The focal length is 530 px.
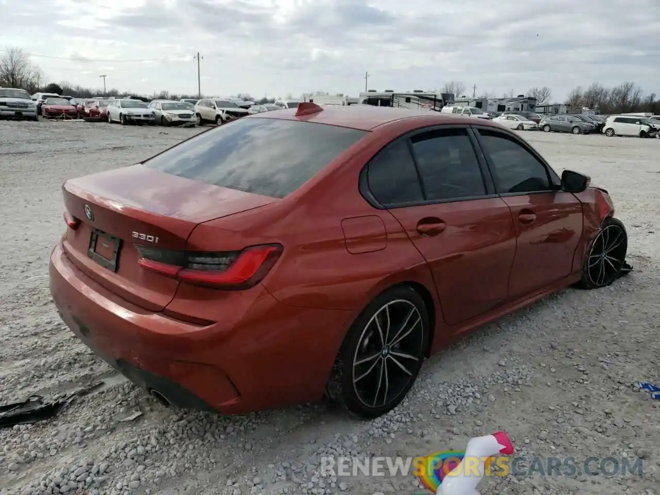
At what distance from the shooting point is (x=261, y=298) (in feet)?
7.31

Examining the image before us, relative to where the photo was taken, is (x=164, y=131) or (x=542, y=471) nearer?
(x=542, y=471)

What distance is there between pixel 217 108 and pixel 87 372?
98.2 ft

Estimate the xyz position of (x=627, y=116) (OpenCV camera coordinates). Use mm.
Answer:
(20594, -9076, 36625)

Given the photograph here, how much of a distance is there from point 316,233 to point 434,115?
1436mm

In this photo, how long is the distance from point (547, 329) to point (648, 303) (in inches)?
48.3

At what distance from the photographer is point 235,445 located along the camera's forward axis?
2.70m

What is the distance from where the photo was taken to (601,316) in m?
4.39

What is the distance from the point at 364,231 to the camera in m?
2.62

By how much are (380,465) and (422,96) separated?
4158cm

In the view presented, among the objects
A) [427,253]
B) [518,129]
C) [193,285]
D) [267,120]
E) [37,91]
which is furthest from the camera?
[37,91]

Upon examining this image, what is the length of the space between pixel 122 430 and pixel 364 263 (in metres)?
1.53

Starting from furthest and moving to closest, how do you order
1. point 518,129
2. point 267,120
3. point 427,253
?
point 518,129 → point 267,120 → point 427,253

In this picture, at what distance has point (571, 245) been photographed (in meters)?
4.27

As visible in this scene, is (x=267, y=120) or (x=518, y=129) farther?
(x=518, y=129)

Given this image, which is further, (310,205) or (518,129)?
(518,129)

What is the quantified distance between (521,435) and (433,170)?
1564 mm

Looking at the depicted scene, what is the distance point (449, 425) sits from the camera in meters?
2.91

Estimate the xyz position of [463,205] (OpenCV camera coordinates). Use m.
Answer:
(0.81, -0.25, 3.22)

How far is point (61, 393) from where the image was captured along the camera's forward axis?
304 cm

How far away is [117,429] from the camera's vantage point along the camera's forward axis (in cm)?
275

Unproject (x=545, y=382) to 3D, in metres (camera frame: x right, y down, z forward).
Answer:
(1.38, 0.86, 3.39)

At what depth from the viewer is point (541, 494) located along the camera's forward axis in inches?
96.0
